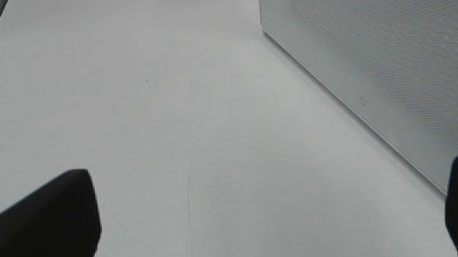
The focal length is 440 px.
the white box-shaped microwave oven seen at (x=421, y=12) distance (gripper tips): 24 centimeters
